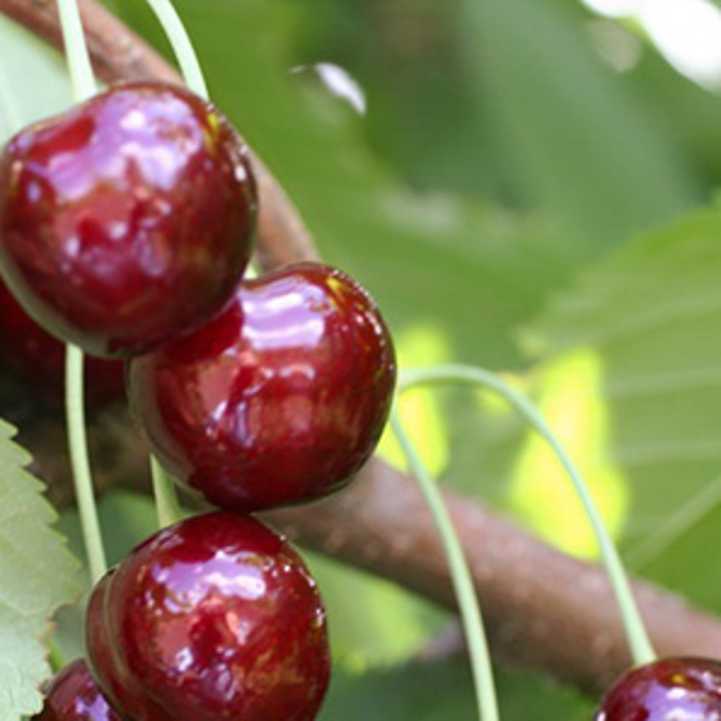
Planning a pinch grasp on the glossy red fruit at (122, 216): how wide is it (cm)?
2.4

